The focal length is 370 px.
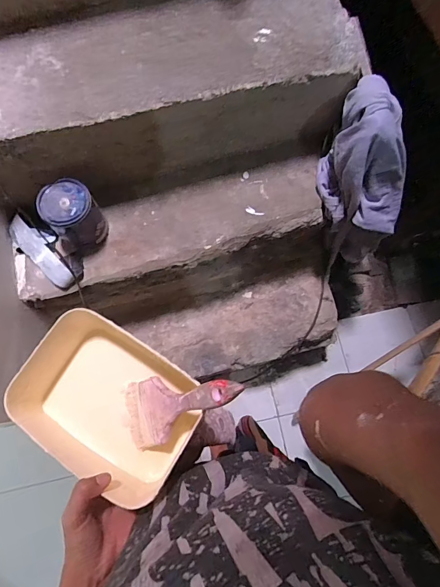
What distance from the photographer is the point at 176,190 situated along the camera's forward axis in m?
0.95

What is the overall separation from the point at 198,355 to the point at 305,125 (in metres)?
0.70

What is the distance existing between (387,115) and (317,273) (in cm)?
53.8

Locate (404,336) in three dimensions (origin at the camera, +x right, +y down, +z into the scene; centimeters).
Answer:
(71.9, 16.8, 144.5)

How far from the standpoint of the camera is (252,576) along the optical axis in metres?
0.21

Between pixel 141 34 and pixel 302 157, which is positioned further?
pixel 302 157

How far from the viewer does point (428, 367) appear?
27.51 inches

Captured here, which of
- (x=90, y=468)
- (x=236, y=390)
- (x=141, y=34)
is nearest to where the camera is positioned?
(x=236, y=390)

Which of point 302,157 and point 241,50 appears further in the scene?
point 302,157

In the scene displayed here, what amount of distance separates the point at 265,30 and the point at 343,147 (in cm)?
27.7

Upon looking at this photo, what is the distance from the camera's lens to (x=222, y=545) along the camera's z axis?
234 millimetres

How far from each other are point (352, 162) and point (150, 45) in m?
0.46

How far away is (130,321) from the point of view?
118.0cm

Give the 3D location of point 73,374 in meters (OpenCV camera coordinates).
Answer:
(-0.460, 0.253, 1.167)

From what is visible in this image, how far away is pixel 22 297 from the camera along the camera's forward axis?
0.86 m

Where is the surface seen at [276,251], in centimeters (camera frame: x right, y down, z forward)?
(17.6, -13.2, 116.4)

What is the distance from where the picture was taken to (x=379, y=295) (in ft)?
4.77

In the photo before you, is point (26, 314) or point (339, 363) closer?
point (26, 314)

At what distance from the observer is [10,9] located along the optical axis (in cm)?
72.5

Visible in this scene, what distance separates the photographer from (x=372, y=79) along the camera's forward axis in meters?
0.77

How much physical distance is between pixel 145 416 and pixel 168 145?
66.5cm

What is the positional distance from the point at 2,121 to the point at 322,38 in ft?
2.10

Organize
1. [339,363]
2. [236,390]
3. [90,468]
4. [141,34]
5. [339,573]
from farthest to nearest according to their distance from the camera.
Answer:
1. [339,363]
2. [141,34]
3. [90,468]
4. [236,390]
5. [339,573]
